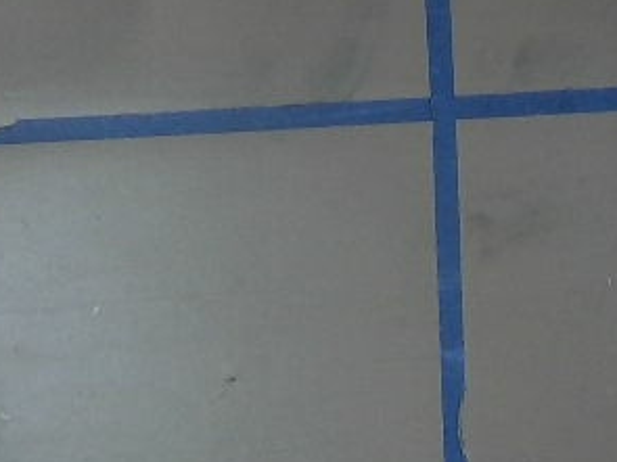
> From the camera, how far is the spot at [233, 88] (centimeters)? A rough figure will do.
37 centimeters
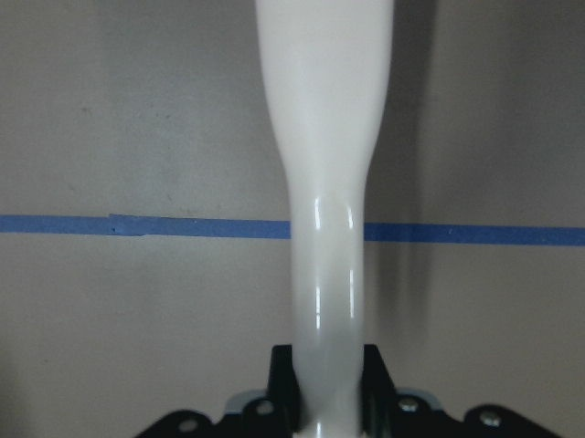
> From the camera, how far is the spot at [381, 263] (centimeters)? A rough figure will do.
21 centimeters
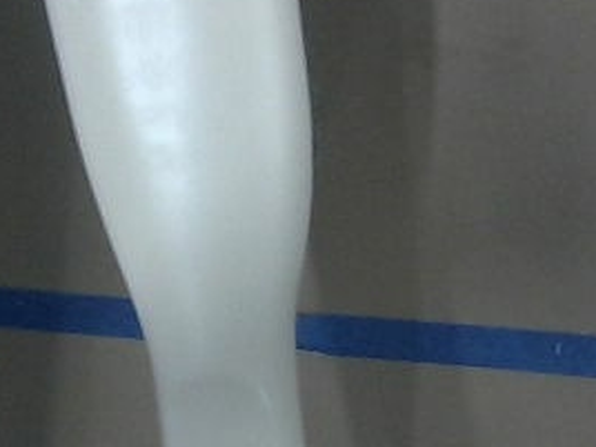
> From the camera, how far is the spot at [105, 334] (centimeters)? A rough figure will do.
22 centimeters
